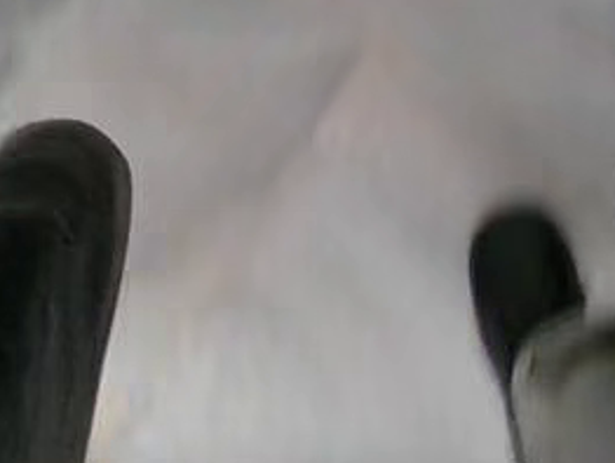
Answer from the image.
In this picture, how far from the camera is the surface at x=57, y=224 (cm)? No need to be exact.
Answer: Approx. 8 centimetres.
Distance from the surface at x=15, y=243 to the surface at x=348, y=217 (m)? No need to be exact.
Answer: Approx. 0.57 metres.
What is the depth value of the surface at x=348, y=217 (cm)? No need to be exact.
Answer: Approx. 64 centimetres.
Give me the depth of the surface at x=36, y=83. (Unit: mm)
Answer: Approx. 661 millimetres.
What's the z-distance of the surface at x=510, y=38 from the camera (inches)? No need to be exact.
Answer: Approx. 24 inches.
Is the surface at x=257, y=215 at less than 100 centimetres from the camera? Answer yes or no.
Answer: Yes.
